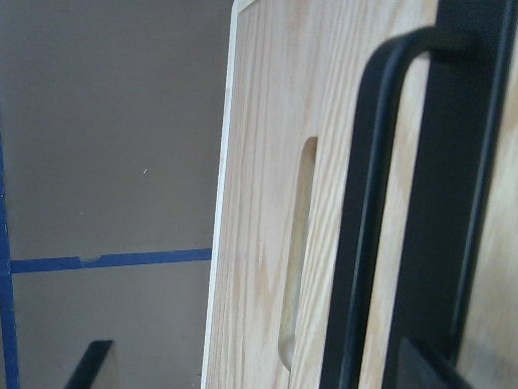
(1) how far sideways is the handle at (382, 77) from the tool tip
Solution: 3.2 cm right
